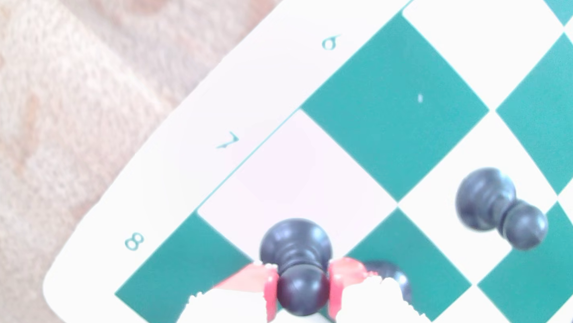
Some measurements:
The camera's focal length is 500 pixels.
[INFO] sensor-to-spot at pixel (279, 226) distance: 0.127 metres
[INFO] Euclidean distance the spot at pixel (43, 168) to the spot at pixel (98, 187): 0.018 metres
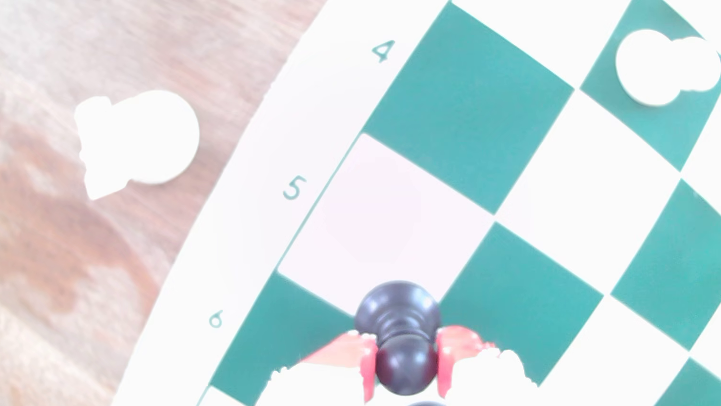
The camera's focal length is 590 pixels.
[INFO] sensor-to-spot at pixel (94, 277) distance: 0.141 metres
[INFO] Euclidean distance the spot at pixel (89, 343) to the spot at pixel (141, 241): 0.036 metres
